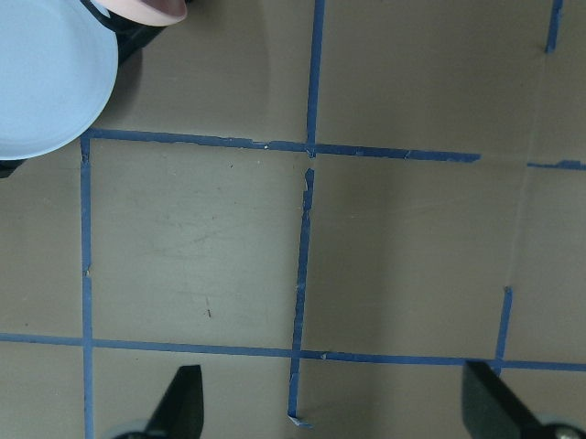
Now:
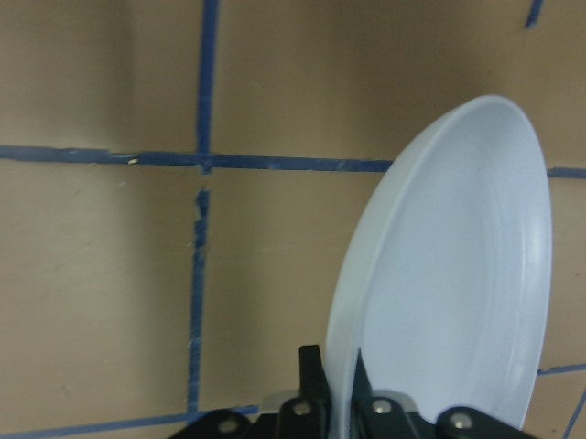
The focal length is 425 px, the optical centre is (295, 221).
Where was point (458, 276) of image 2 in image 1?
out of view
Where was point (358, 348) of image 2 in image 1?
moved
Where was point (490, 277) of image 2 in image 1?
out of view
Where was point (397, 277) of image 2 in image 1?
out of view
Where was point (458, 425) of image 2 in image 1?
on the gripper
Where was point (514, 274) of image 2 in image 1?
out of view
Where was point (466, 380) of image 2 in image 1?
out of view
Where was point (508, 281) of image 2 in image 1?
out of view
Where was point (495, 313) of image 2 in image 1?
out of view
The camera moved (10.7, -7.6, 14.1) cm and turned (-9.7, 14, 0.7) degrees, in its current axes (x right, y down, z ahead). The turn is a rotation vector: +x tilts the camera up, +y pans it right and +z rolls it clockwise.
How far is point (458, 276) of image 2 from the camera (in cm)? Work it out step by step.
In image 1: out of view, so can't triangulate
Depth ≈ 22.5 cm
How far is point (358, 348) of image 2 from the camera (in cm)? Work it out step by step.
In image 1: it moved, so can't triangulate
Depth ≈ 12.8 cm
